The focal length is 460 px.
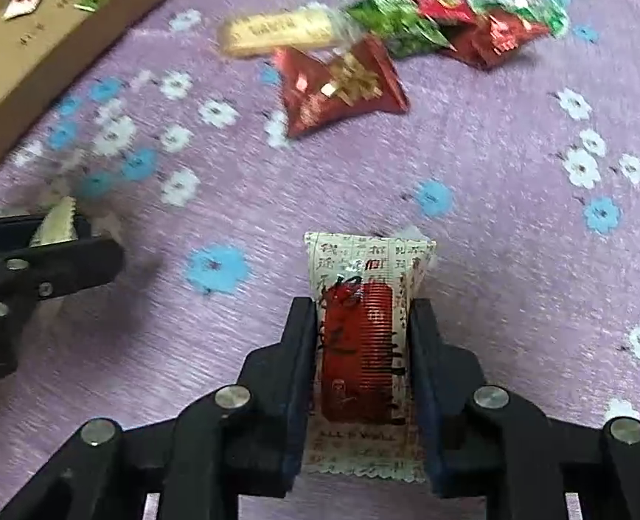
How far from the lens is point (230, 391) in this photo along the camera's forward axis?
0.083 meters

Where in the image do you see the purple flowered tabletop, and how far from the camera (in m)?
(515, 212), 0.204 m

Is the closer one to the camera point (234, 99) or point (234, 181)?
point (234, 181)

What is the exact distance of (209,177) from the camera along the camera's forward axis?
0.222 m

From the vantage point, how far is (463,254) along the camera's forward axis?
0.196m

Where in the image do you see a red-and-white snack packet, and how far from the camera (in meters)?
(363,344), 0.109 meters

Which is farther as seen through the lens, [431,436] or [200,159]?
[200,159]

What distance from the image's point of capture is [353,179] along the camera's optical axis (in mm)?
216

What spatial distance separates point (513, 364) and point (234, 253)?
0.130 m

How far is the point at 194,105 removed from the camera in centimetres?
24.1

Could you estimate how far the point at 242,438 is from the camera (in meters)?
0.076

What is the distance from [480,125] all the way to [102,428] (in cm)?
22.5

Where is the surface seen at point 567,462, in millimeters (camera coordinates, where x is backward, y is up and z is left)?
(-63, -36, -40)

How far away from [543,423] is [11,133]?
0.304 metres

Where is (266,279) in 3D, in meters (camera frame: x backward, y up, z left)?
(-0.197, -0.009, 0.023)

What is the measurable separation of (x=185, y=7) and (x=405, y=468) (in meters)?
0.320

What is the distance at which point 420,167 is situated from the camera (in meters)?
0.218

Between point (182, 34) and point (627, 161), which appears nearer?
point (627, 161)

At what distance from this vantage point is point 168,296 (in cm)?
19.5
